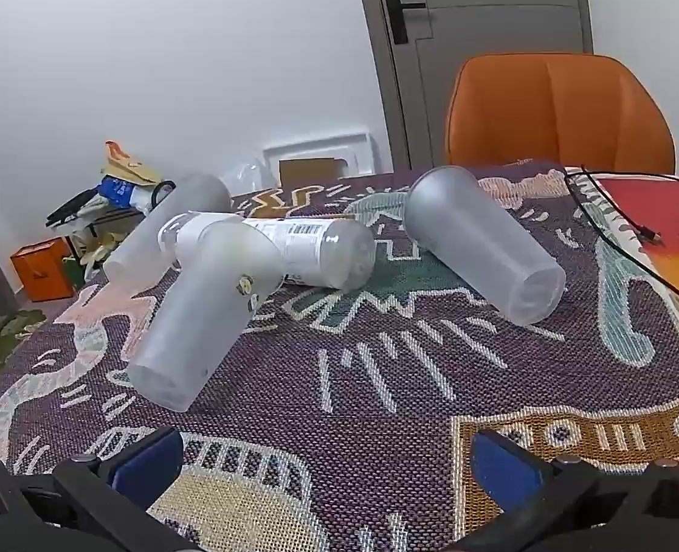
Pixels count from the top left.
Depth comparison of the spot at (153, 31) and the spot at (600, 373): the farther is the spot at (153, 31).
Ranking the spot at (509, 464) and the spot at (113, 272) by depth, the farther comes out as the spot at (113, 272).
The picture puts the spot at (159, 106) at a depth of 178.6 centimeters.
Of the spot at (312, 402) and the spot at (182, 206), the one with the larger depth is the spot at (182, 206).
